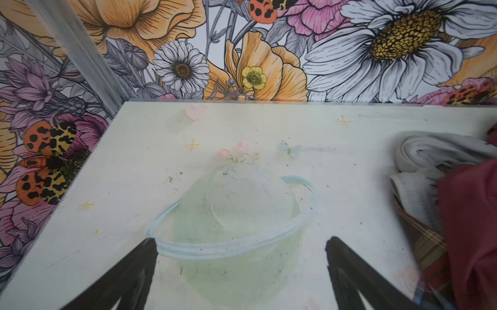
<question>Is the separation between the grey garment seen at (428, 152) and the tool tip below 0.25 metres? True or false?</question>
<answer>false</answer>
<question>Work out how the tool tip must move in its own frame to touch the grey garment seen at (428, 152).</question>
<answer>right 0.323 metres; down 0.050 metres; forward 0.200 metres</answer>
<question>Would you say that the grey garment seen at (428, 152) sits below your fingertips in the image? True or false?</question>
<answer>false</answer>
